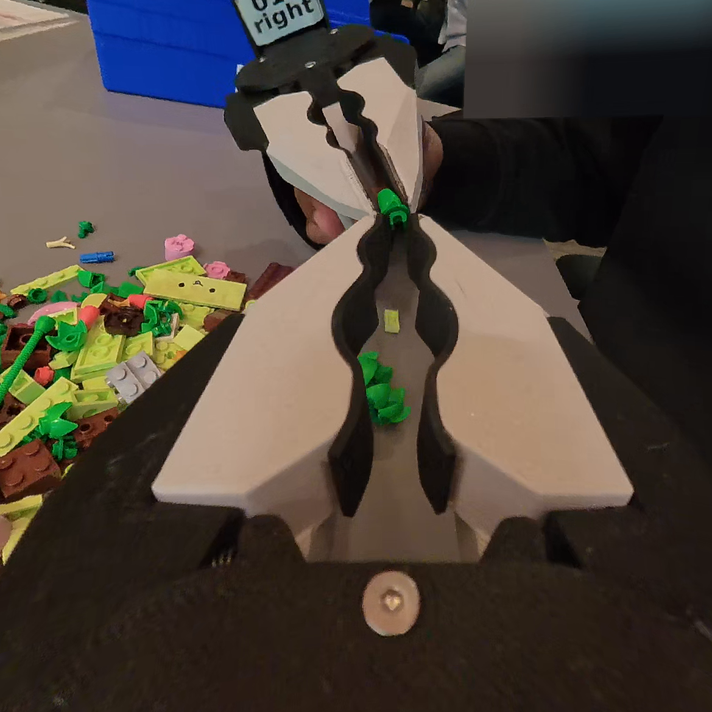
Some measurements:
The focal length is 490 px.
The camera is separated from the point at 348,222 by 199 millimetres.
Between the point at 40,98 and the point at 703,493, the lens is nearest to the point at 703,493.
Of the point at 464,140 and the point at 539,544, the one with the larger depth is the point at 464,140.
Comparing the point at 256,377 and the point at 678,567, the more distant object is the point at 256,377.
The point at 464,140 lies at a distance from the point at 256,377 of about 322 millimetres.
